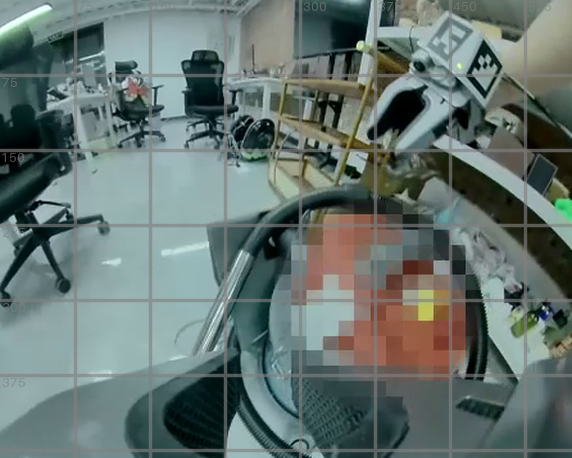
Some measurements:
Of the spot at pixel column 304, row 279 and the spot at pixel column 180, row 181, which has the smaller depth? The spot at pixel column 304, row 279.
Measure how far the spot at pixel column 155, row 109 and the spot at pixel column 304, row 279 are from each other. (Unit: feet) 10 ft.
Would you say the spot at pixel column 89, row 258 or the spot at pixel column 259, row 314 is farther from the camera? The spot at pixel column 89, row 258.
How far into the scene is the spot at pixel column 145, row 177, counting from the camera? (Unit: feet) 4 ft.
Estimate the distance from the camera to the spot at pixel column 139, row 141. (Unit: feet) 7 ft.
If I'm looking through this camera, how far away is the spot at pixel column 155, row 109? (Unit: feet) 7 ft.
